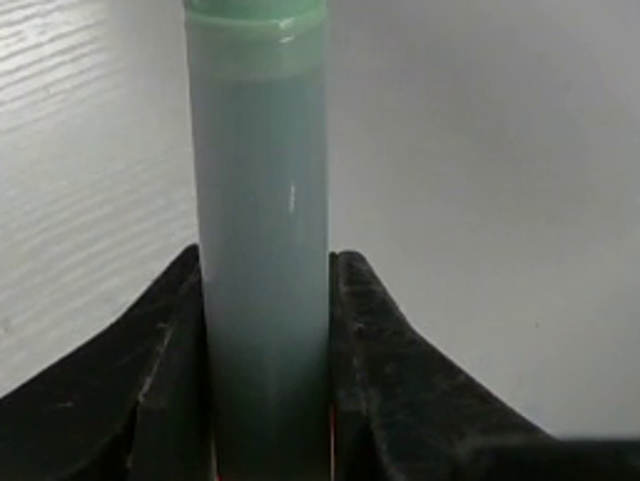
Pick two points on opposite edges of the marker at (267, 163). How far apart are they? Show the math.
True size ≈ 1.4 cm
Opposite edges: (194, 165), (324, 163)
Size in the image = √((324 - 194)² + (165 - 163)²) = 130 px
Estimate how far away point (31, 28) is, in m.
0.343
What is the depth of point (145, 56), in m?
0.360
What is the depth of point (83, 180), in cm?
33.8
